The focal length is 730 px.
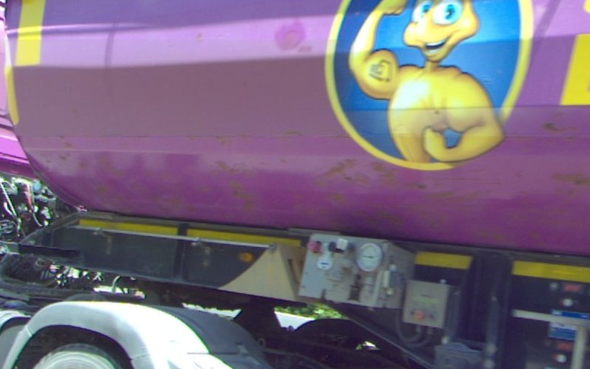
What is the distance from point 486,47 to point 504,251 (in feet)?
2.21

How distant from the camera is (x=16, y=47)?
5227 millimetres

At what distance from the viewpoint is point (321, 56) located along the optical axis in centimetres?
279

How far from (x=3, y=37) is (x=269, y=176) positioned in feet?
9.00

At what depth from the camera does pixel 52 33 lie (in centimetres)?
544

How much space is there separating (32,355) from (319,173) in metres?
2.04

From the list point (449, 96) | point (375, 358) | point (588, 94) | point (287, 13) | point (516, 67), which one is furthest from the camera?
point (375, 358)

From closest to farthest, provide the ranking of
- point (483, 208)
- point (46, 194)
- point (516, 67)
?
point (516, 67), point (483, 208), point (46, 194)

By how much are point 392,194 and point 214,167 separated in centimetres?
89

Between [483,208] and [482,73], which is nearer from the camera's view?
[482,73]

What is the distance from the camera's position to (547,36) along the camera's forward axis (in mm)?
2198

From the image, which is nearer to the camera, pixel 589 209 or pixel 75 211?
pixel 589 209

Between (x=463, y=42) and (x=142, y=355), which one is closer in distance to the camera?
(x=463, y=42)

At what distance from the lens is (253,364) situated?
2.70 metres

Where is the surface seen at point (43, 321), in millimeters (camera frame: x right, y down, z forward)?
(-1304, 709, 4145)

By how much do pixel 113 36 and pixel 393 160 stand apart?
158 centimetres

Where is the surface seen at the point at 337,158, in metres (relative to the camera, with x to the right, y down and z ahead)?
(0.17, -0.09, 2.83)

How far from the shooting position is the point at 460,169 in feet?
8.20

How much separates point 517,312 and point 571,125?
0.67 m

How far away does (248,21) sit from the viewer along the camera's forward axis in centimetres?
306

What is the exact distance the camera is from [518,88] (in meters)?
2.25

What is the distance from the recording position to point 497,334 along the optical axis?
2.61 metres

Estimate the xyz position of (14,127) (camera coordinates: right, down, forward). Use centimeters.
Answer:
(-173, -31, 519)
